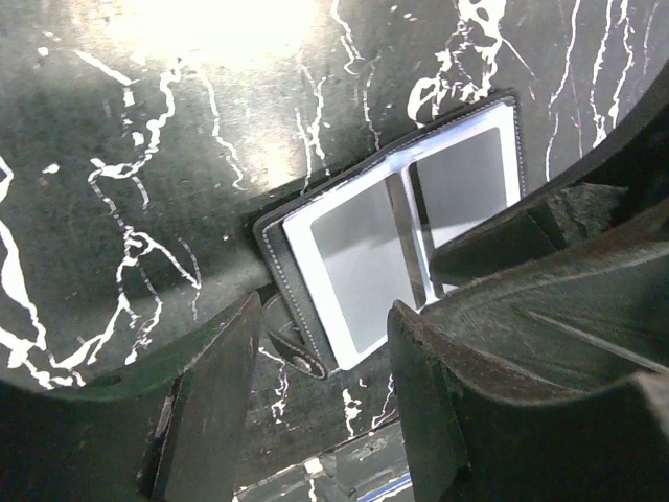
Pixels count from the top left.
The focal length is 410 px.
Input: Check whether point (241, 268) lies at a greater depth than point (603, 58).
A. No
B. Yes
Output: A
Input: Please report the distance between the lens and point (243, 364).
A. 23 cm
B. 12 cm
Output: B
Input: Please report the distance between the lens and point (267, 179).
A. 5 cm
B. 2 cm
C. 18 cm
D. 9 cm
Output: C
